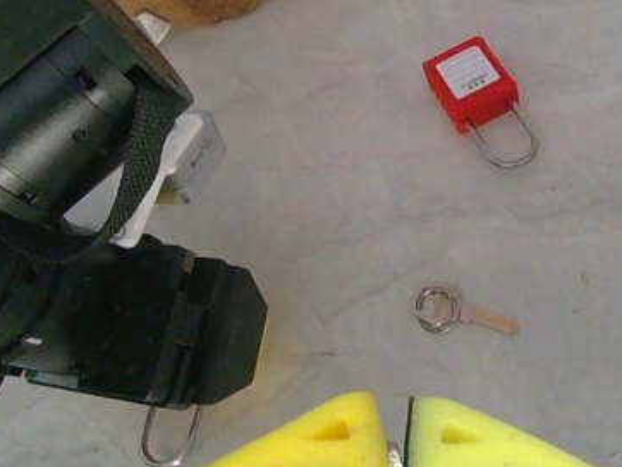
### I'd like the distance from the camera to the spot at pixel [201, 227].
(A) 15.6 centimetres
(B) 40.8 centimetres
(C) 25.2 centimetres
B

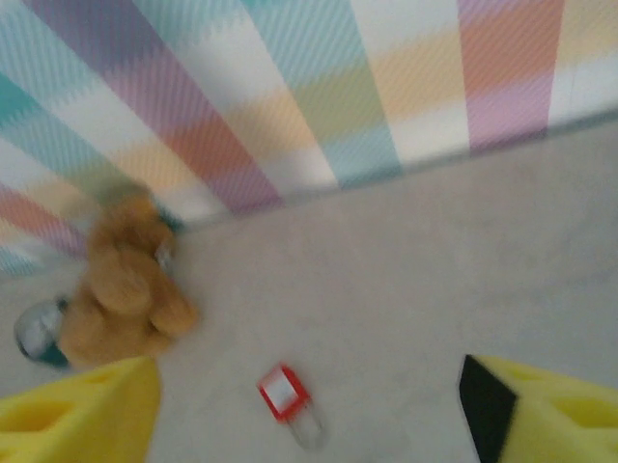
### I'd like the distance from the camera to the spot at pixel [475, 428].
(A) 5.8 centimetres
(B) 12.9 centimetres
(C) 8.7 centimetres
C

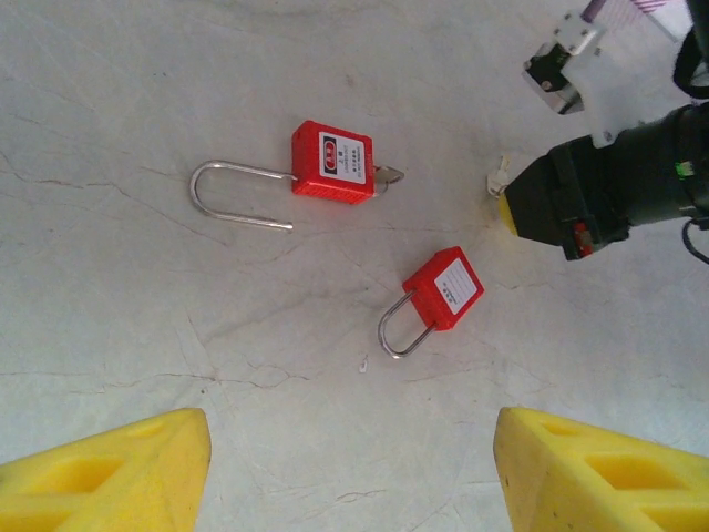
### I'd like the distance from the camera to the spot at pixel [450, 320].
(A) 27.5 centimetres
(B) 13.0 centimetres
A

